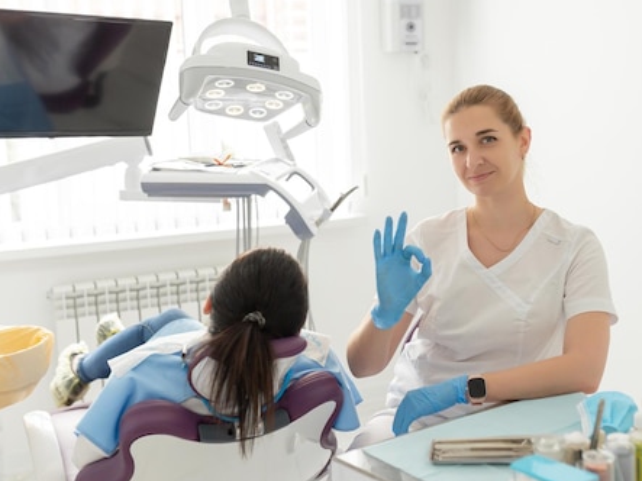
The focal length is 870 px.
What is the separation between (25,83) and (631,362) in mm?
2034

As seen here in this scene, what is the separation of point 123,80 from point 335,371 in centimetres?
88

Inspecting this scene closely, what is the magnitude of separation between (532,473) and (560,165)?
2309 mm

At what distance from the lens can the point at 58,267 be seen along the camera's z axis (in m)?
3.22

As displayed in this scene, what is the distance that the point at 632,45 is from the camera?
8.96ft

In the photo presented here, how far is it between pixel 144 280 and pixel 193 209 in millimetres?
383

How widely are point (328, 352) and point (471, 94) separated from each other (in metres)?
0.65

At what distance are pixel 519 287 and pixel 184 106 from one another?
866mm

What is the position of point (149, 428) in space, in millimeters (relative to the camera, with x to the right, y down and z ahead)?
(-287, 316, 1478)

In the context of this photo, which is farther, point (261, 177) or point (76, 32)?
point (261, 177)

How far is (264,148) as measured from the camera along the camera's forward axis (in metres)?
3.61

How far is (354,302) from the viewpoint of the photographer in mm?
3733

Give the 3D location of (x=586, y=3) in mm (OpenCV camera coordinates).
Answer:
(904, -808, 2929)

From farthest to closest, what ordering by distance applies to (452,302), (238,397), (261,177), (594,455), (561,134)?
(561,134)
(261,177)
(452,302)
(238,397)
(594,455)

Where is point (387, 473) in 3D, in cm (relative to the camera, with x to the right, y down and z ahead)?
(9, 32, 120)

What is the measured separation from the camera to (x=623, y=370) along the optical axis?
2.86 metres

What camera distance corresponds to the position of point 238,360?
1519 millimetres

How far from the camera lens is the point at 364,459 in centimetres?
125

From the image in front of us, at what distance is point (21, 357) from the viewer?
1645 millimetres

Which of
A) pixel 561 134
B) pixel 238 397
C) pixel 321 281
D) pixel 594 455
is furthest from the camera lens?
pixel 321 281

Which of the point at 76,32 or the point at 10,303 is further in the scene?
the point at 10,303

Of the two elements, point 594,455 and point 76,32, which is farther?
point 76,32

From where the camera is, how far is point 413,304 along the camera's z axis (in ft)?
6.34
